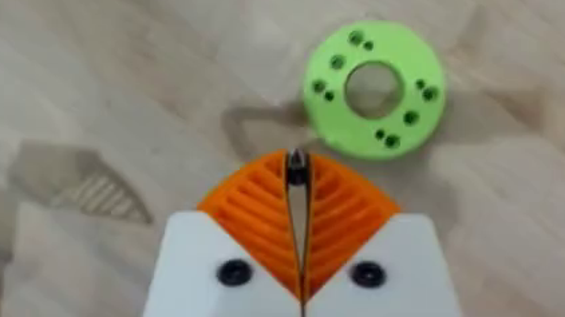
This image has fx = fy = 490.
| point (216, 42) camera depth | 33 cm |
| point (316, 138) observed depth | 33 cm |
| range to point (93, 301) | 35 cm |
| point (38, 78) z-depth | 34 cm |
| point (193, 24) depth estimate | 33 cm |
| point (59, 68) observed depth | 34 cm |
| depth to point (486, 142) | 32 cm |
